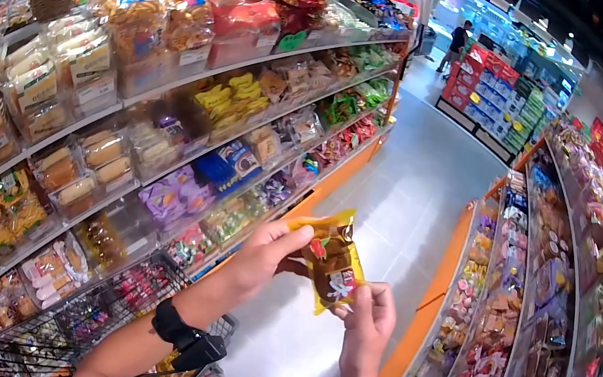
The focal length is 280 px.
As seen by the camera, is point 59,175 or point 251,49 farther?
point 251,49

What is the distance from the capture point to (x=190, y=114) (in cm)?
86.1

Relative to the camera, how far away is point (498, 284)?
104.8cm

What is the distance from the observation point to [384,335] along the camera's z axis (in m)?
0.28

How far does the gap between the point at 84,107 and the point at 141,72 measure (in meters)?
0.15

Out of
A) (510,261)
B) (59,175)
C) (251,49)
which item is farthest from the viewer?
(510,261)

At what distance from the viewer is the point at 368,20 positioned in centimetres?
124.4

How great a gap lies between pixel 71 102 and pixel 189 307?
45.9cm

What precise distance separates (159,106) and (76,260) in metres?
0.57

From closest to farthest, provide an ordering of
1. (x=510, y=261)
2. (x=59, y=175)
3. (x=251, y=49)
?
(x=59, y=175), (x=251, y=49), (x=510, y=261)

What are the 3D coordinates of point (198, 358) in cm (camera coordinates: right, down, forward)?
(-11.2, 20.0, 26.6)

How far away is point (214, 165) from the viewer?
3.138ft

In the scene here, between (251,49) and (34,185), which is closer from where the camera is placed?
(34,185)

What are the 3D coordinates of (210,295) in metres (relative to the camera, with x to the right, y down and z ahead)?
(-0.096, 0.118, 0.278)

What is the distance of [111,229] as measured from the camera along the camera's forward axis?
86.8 centimetres

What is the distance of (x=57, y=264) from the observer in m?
0.61

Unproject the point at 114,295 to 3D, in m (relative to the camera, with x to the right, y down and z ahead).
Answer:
(-0.677, 0.401, 0.809)

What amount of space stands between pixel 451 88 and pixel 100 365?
5.69 meters

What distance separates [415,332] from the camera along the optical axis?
145.0 centimetres

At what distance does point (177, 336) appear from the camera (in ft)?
0.90

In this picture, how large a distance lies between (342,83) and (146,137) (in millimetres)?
1011

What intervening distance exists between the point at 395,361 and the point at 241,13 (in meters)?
1.76
